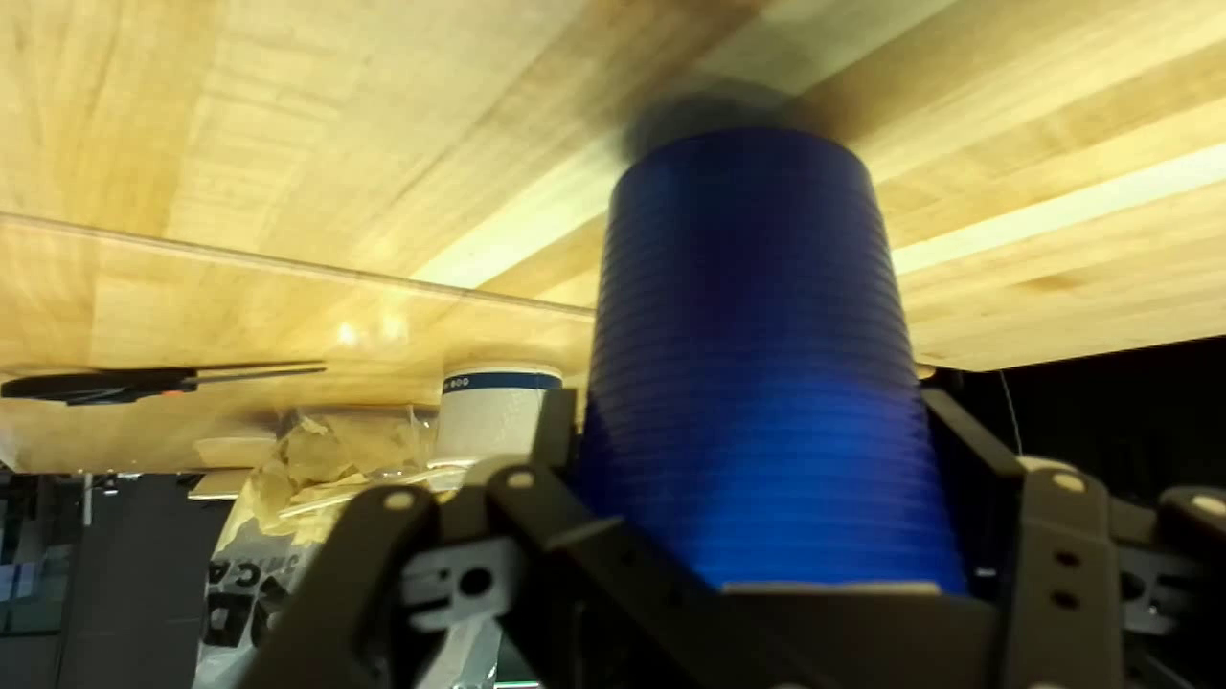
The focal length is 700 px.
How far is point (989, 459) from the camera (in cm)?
12.9
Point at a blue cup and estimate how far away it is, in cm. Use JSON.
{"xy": [751, 316], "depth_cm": 13.4}
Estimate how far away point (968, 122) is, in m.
0.165
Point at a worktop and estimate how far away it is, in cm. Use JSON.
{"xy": [334, 124], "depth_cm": 16.2}
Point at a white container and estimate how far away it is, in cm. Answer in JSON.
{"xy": [492, 418], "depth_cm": 42.8}
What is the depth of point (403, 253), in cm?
24.4
